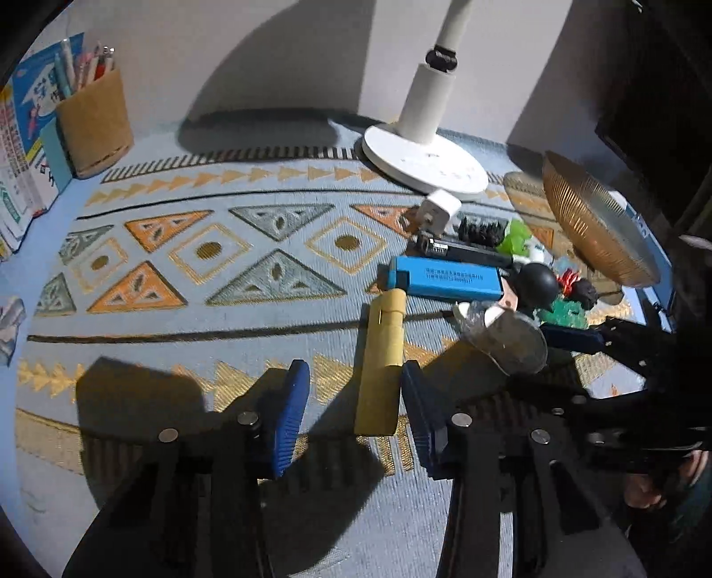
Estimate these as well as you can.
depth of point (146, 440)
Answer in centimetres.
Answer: 9.6
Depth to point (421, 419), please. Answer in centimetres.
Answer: 8.0
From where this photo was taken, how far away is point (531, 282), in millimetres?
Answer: 176
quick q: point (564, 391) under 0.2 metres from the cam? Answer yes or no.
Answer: yes
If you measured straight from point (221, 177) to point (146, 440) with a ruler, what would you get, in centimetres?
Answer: 21.9
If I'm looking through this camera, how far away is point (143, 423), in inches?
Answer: 3.9
